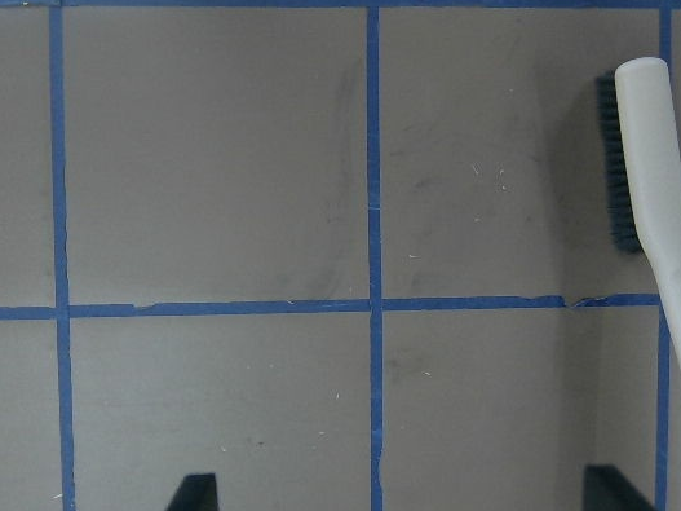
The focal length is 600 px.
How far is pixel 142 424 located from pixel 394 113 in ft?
1.03

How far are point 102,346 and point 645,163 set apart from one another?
16.78 inches

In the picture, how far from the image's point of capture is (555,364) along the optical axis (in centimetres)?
48.0

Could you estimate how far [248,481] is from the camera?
47.5 cm

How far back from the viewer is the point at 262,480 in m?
0.48

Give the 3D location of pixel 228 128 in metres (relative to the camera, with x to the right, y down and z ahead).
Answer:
(-0.086, -0.097, 0.464)

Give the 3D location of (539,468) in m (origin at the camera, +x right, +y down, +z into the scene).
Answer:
(0.162, 0.174, 0.482)

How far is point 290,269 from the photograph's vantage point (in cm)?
47.0

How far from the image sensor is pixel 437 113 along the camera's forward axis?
46.8 centimetres

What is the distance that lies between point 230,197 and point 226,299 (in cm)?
7.9

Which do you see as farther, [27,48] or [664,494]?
[664,494]

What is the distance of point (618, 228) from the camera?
477 millimetres

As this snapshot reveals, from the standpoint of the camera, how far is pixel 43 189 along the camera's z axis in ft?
1.51

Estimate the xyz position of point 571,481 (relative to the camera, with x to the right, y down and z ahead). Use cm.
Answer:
(18.9, 18.5, 48.3)

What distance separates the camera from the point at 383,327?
47.4cm

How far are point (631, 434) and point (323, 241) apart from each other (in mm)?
296

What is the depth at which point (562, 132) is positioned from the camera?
0.47m

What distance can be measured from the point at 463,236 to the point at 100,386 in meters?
0.31

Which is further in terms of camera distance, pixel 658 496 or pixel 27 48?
pixel 658 496

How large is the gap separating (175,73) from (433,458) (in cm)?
36.3
